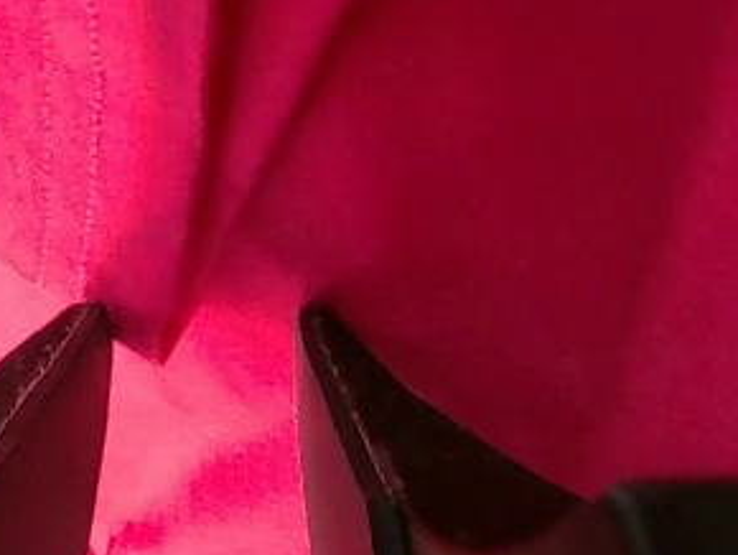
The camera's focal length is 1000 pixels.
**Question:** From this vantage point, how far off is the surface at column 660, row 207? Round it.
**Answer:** Its depth is about 0.11 m.

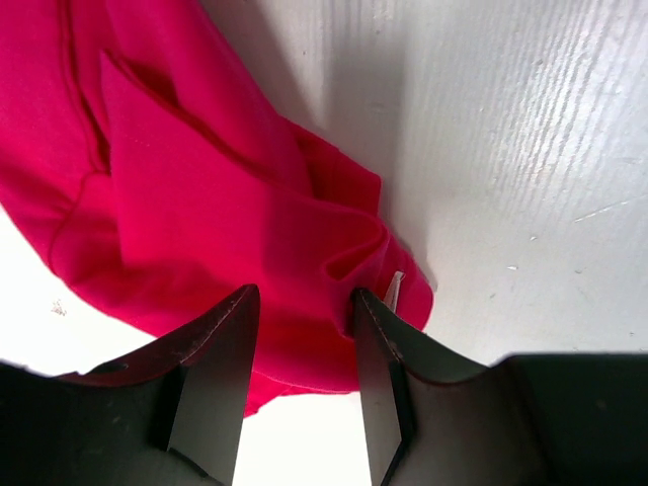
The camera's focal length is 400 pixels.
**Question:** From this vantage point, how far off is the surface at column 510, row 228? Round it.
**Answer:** Its depth is about 0.17 m.

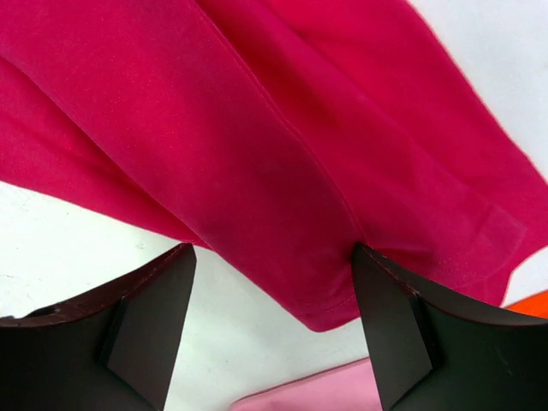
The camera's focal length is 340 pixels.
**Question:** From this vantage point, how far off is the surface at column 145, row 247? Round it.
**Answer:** Its depth is about 0.18 m.

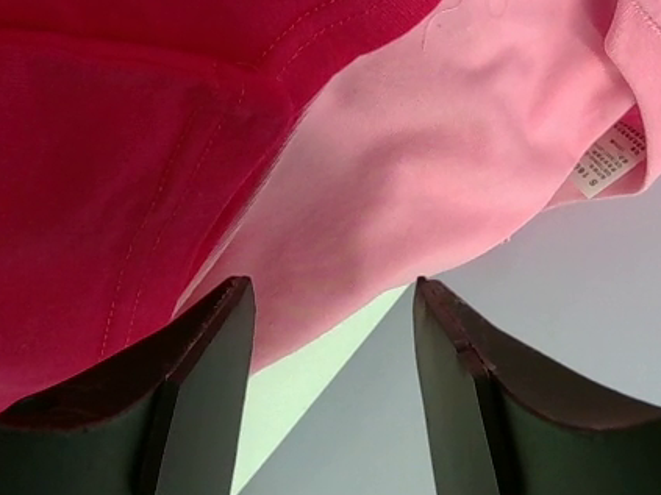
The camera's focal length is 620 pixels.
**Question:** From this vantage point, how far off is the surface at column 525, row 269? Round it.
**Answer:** Its depth is about 0.38 m.

